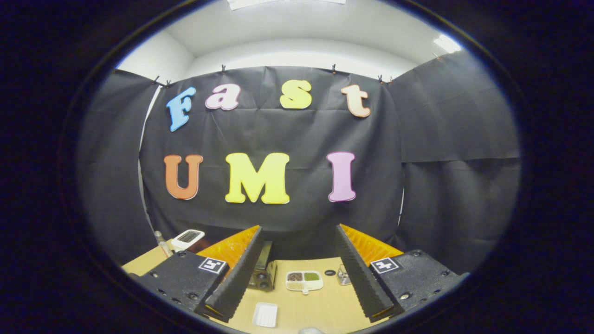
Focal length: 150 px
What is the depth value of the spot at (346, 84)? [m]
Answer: 0.853
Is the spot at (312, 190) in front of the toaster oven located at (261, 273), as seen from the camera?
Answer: no
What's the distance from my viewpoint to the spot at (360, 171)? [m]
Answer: 0.807
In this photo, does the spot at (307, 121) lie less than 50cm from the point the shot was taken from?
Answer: no
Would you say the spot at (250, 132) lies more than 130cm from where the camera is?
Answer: no
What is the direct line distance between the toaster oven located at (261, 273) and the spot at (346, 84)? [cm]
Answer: 128.3
